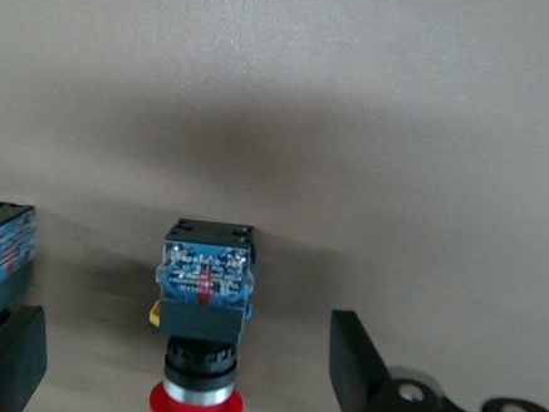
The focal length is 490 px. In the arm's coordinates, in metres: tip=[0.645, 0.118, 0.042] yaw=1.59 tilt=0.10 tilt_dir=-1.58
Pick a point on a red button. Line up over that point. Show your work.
Red button: at (205, 325)
Spot straight below the gripper: (200, 297)
Gap right in the image ≈ 0.002 m
Gap up in the image ≈ -0.011 m
Image right, in the arm's axes = (cos(yaw), sin(yaw)) = (cos(1.59), sin(1.59)) = (-0.019, 1.000)
Image up, in the arm's axes = (-sin(yaw), cos(yaw)) = (-1.000, -0.019)
Move = gap right × image right + gap up × image up = 0.002 × (-0.019, 1.000) + (-0.011) × (-1.000, -0.019) = (0.011, 0.002) m
Goal = tip + move = (0.645, 0.118) + (0.011, 0.002) = (0.656, 0.120) m
Distance to move = √(0.011² + 0.002²) = 0.011 m
Lined up before moving (within 0.02 m)? 0.011 < 0.02, so yes
